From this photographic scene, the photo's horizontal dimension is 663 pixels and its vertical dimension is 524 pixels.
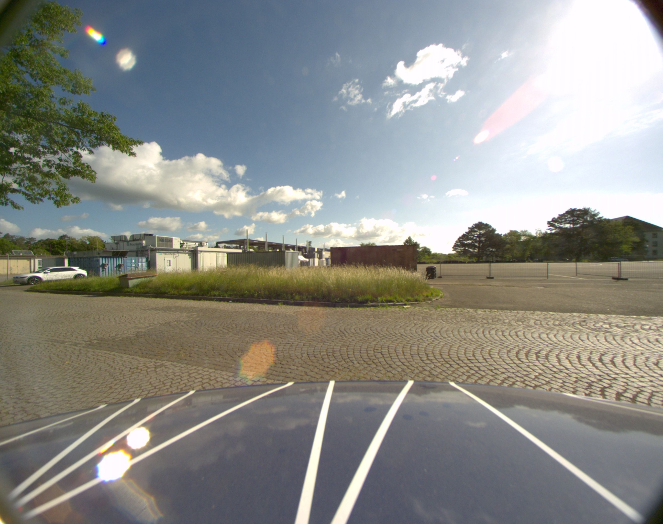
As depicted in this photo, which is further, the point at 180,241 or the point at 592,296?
the point at 180,241

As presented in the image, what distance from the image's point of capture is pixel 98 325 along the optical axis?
667cm

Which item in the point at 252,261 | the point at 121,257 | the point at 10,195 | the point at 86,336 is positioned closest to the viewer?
the point at 86,336

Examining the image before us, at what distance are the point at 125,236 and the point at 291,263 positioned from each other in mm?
31044

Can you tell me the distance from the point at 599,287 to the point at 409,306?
40.2 feet

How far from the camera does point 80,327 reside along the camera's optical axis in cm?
647

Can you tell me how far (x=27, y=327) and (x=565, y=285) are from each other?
78.2 ft

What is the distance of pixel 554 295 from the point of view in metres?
10.3

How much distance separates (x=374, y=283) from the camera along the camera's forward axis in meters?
10.2

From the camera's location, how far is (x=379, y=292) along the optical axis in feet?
30.3

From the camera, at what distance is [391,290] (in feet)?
31.7

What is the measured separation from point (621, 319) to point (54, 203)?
869 inches

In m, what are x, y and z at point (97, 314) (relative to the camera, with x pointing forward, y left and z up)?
(8.17, 8.25, -1.76)

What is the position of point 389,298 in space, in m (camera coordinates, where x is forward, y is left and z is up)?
(9.35, -2.28, -1.34)

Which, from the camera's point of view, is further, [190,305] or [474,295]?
[474,295]

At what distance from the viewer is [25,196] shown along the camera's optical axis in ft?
34.4

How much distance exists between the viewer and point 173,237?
33659mm

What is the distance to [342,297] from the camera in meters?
9.52

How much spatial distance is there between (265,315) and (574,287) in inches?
652

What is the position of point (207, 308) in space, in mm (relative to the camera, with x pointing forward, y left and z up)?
(9238, 4963, -1736)

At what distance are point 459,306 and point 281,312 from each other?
6546 millimetres

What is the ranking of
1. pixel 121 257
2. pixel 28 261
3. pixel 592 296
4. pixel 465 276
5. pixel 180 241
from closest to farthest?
pixel 592 296, pixel 465 276, pixel 121 257, pixel 180 241, pixel 28 261

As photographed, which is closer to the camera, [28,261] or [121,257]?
[121,257]
